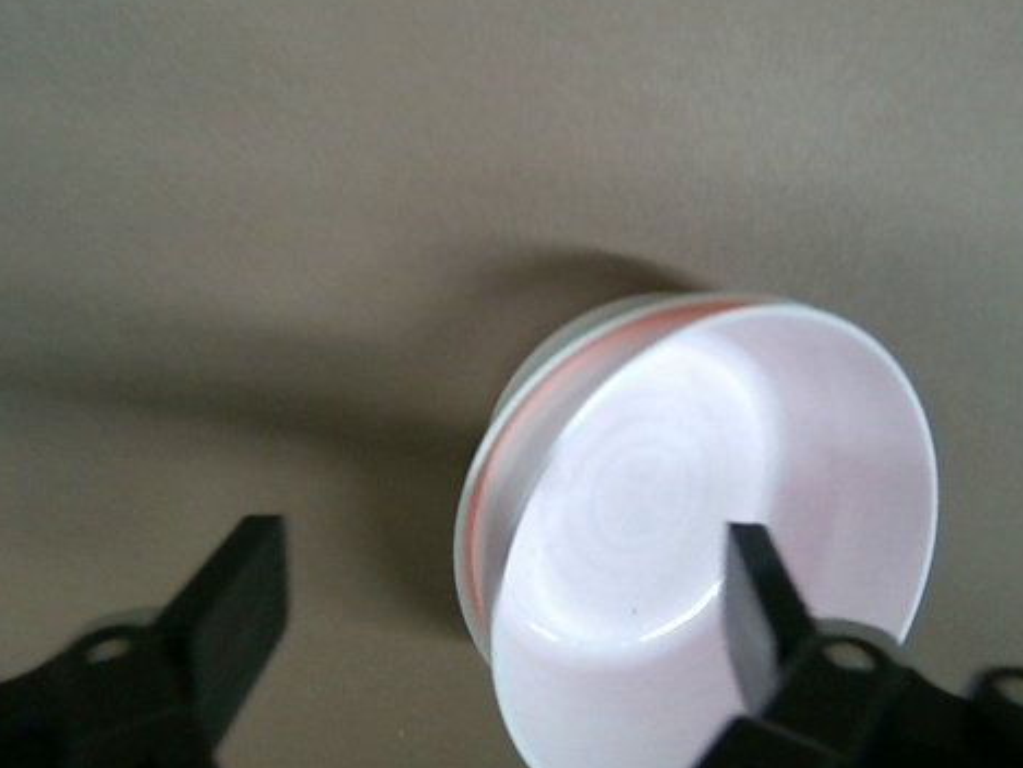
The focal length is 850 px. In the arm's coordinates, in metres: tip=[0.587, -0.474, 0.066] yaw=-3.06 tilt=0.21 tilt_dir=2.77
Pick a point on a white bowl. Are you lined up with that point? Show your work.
White bowl: at (489, 483)
Spot straight below the gripper: (499, 552)
Error right in the image: about 0.001 m
Error up in the image: about 0.009 m
Image right, in the arm's axes = (cos(yaw), sin(yaw)) = (cos(-3.06), sin(-3.06)) = (-0.997, -0.082)
Image up, in the arm's axes = (-sin(yaw), cos(yaw)) = (0.082, -0.997)
Move = error right * image right + error up * image up = 0.001 * (-0.997, -0.082) + 0.009 * (0.082, -0.997) = (0.000, -0.009) m
Target = tip + move = (0.587, -0.474) + (0.000, -0.009) = (0.587, -0.483) m
Distance to move = sqrt(0.000^2 + (-0.009)^2) = 0.009 m
Lined up (within 0.02 m)? 0.009 < 0.02, so yes
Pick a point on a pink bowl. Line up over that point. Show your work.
Pink bowl: at (727, 448)
Spot straight below the gripper: (499, 552)
Error right in the image: about 0.067 m
Error up in the image: about -0.001 m
Image right, in the arm's axes = (cos(yaw), sin(yaw)) = (cos(-3.06), sin(-3.06)) = (-0.997, -0.082)
Image up, in the arm's axes = (-sin(yaw), cos(yaw)) = (0.082, -0.997)
Move = error right * image right + error up * image up = 0.067 * (-0.997, -0.082) + (-0.001) * (0.082, -0.997) = (-0.067, -0.004) m
Target = tip + move = (0.587, -0.474) + (-0.067, -0.004) = (0.520, -0.478) m
Distance to move = sqrt((-0.067)^2 + (-0.004)^2) = 0.067 m
Lined up to begin with (within 0.02 m)? 0.067 >= 0.02, so no
